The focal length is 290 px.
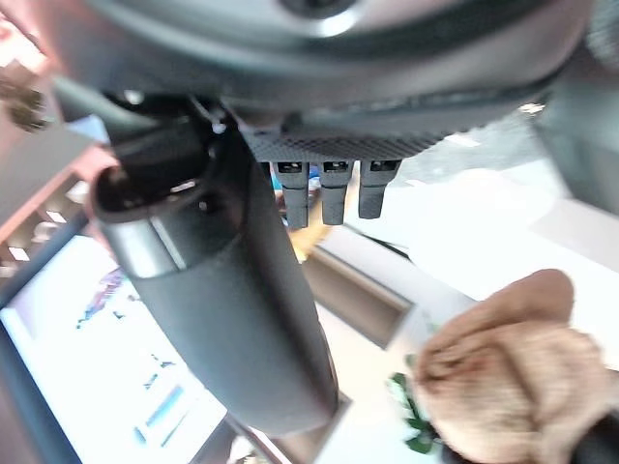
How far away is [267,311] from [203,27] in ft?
0.179

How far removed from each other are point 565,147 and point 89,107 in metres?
0.383

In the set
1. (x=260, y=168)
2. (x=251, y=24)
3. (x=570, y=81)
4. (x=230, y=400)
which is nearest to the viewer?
(x=251, y=24)

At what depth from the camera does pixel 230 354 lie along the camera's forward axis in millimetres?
73

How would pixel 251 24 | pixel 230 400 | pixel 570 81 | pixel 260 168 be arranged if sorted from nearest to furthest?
pixel 251 24 < pixel 260 168 < pixel 230 400 < pixel 570 81

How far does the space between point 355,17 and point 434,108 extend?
22 millimetres

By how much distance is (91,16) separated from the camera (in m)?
0.038

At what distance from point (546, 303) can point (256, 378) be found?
23.3cm

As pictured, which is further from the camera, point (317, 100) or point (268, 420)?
point (268, 420)

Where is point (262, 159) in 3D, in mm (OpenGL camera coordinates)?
(-14, 25, -88)

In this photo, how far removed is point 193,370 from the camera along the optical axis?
8.0 cm

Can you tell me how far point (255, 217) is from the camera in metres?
0.062

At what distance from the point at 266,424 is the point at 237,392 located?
2.7 cm

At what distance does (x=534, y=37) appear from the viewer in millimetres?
43

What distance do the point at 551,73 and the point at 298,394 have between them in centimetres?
10.0

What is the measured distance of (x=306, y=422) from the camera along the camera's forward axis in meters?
0.105

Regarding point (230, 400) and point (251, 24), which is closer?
point (251, 24)

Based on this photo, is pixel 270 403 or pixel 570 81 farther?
pixel 570 81

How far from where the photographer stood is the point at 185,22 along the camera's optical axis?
0.039 metres

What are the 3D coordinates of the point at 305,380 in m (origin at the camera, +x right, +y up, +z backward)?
(-0.001, -0.044, -0.091)

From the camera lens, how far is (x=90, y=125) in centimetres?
4.9

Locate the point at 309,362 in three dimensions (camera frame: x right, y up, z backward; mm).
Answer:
(0, -38, -90)

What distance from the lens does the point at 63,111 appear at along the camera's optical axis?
0.048 meters
